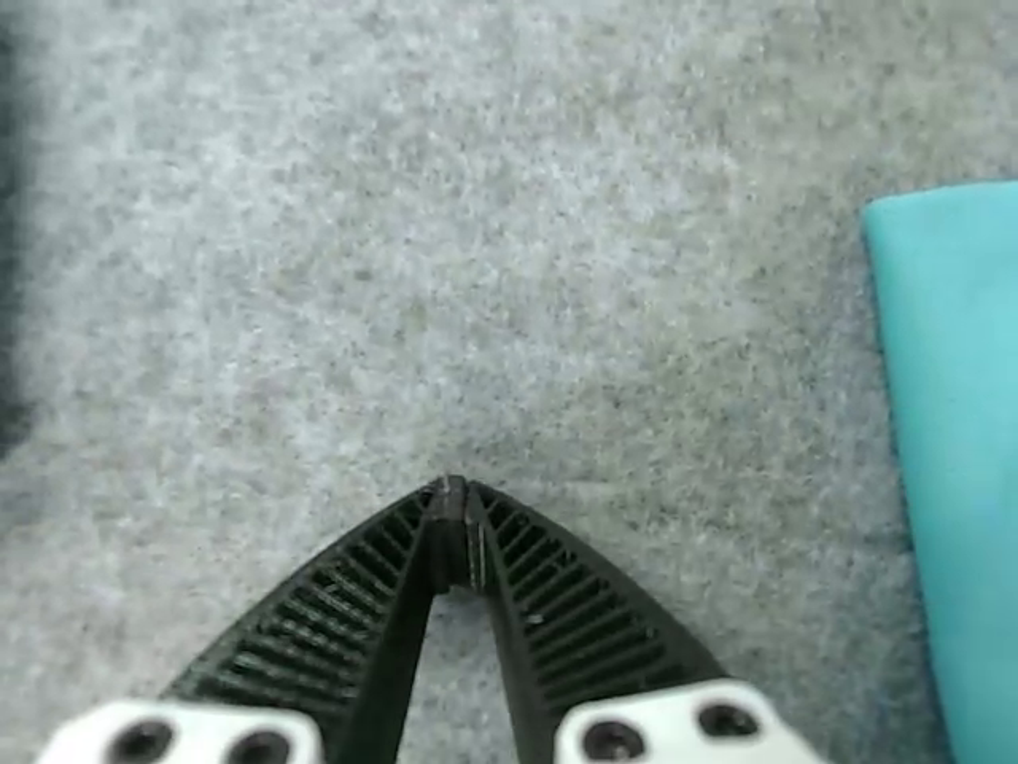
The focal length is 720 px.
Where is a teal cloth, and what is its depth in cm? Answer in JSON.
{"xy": [945, 242], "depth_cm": 11.1}
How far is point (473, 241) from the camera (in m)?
0.122
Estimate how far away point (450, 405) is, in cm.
12.2
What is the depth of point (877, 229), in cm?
11.6
